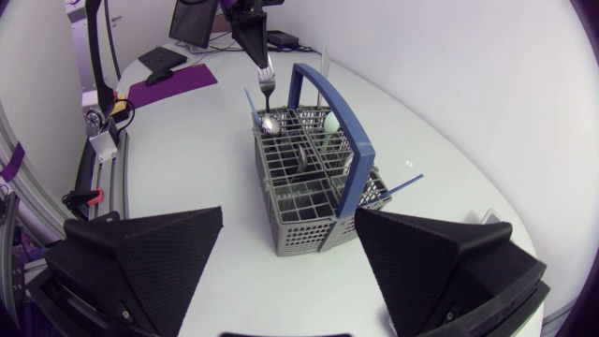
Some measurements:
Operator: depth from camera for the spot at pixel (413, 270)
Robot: 52 millimeters from the camera.
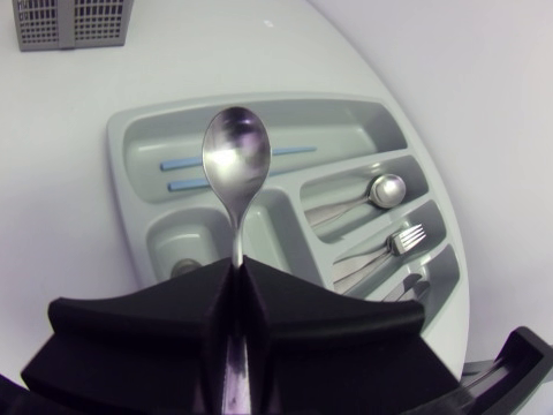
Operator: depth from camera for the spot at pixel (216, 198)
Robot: 174 millimeters from the camera.
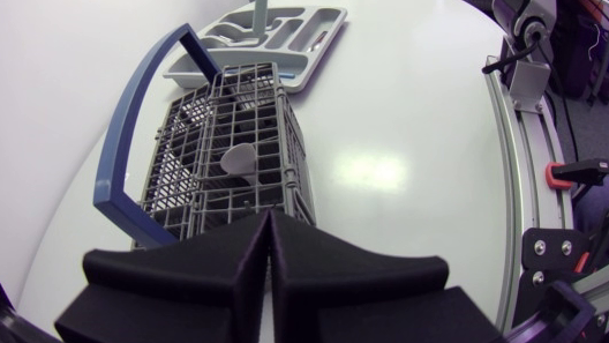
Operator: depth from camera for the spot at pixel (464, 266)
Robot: 220 millimeters from the camera.
